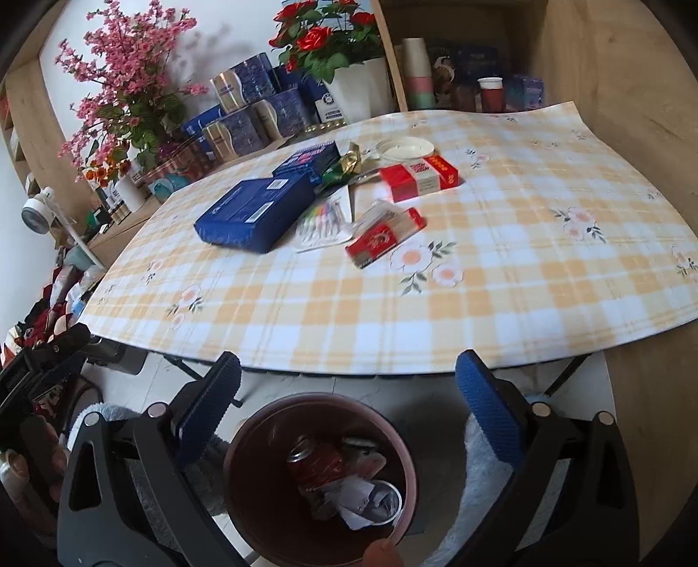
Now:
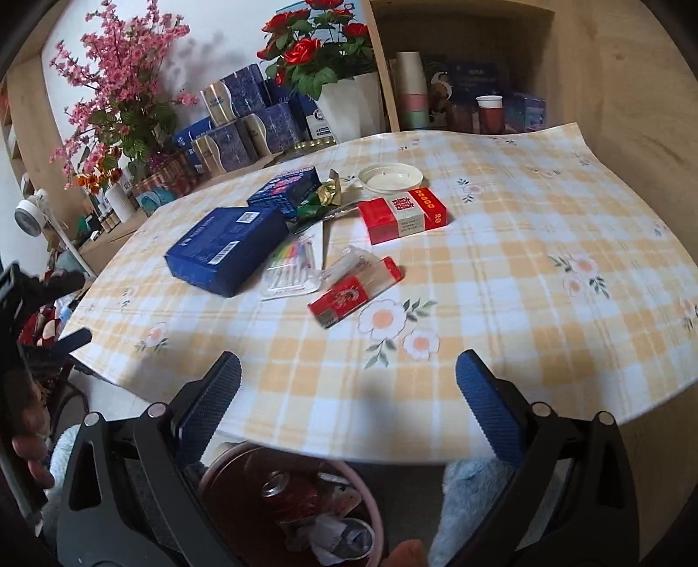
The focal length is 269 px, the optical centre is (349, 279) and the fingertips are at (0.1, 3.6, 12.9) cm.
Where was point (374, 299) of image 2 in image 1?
[402, 242]
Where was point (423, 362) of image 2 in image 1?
[451, 288]
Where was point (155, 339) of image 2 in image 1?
[188, 300]
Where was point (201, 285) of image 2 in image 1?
[237, 243]
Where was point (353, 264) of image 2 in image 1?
[382, 214]
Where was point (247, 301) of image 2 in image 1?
[282, 254]
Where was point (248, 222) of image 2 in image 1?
[278, 188]
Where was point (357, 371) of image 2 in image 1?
[395, 299]
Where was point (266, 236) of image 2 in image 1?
[297, 199]
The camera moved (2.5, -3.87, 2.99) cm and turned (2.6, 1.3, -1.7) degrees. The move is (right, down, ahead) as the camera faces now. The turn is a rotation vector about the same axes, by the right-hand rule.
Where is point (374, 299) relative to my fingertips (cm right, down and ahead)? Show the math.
Same point in image 1: (402, 242)
Lens distortion: small
With the camera's turn undone = (402, 242) rotated by (-2.6, -1.3, 1.7) degrees = (396, 256)
Parallax in y = 256 − 299 = -43 px
Pixels from centre = 256 − 279 = -23 px
Depth = (focal length × move down − pixels from centre × move ahead) ÷ parallax = (269 × (-3.87) − (-23) × 2.99) ÷ (-43) = (-1041.03 − (-68.77)) ÷ (-43) = -972.26 ÷ (-43) = 22.6 cm
Right of the camera = (x − centre x) × depth ÷ focal length = (374 − 349) × 22.6 ÷ 269 = 2.1 cm
Down from the camera = (y − centre y) × depth ÷ focal length = (299 − 279) × 22.6 ÷ 269 = 1.7 cm
From the fingertips = (right, down, depth) − fingertips = (2.1, 1.7, 22.6) − (0.1, 3.6, 12.9) = (2.0, -1.9, 9.7) cm
Is that point where the fingertips would close? no
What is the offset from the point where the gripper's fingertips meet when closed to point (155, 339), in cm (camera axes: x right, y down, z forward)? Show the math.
Same point in image 1: (188, 300)
Lens distortion: too large to triangulate
Estimated depth ≈ 25.6 cm
Right of the camera ≈ -23.5 cm
Down from the camera ≈ 7.2 cm
From the fingertips = (right, down, depth) − fingertips = (-23.5, 7.2, 25.6) − (0.1, 3.6, 12.9) = (-23.6, 3.6, 12.7) cm
Is that point where the fingertips would close? no
